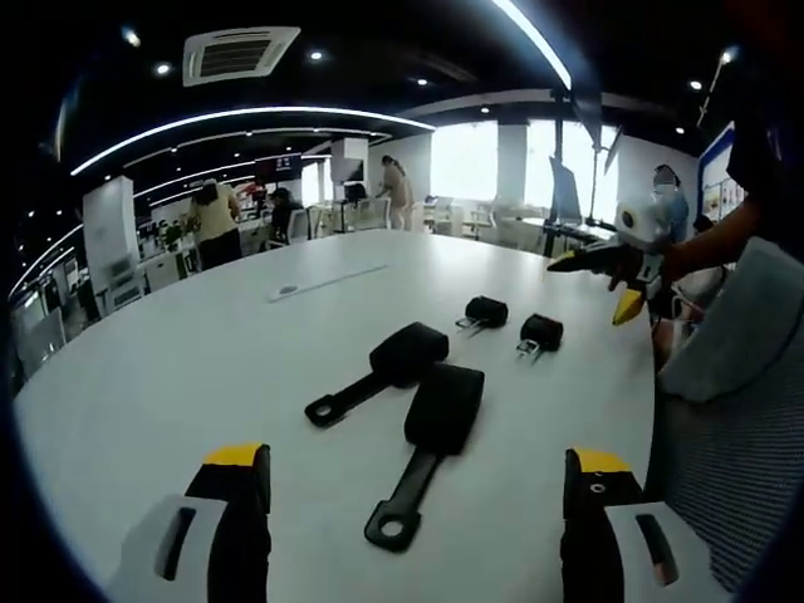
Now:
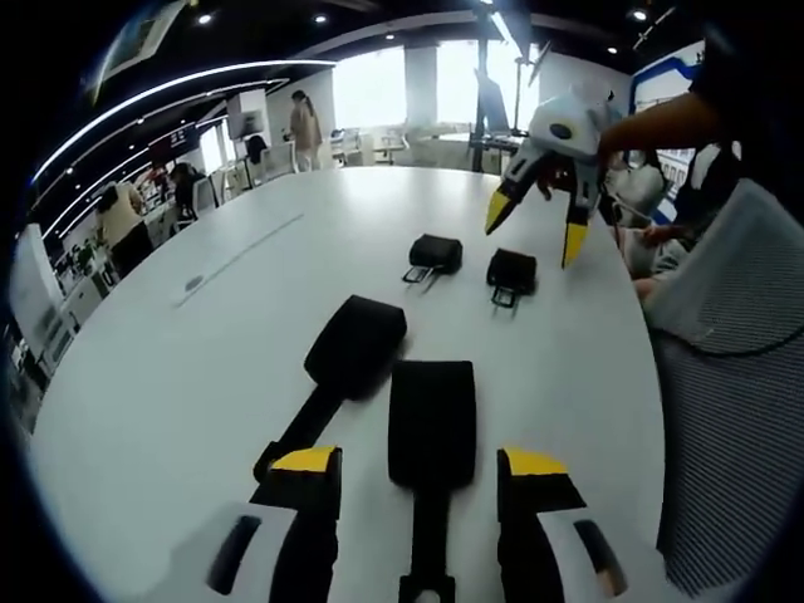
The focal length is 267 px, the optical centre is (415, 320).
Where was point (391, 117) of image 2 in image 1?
[482, 192]
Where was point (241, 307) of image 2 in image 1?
[327, 316]
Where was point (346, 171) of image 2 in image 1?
[434, 237]
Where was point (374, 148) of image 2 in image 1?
[464, 221]
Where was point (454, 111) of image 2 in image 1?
[539, 194]
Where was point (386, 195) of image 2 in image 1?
[461, 263]
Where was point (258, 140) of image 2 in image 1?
[360, 188]
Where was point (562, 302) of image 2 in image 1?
[579, 361]
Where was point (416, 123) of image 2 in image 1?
[504, 202]
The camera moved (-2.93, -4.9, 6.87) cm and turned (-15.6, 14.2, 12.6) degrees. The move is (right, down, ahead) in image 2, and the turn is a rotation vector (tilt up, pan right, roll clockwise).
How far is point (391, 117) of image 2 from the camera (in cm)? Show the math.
In image 1: (482, 192)
Lens distortion: too large to triangulate
Estimated depth ≈ 344.6 cm
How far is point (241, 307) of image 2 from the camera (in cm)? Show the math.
In image 1: (327, 316)
Lens distortion: too large to triangulate
Estimated depth ≈ 25.9 cm
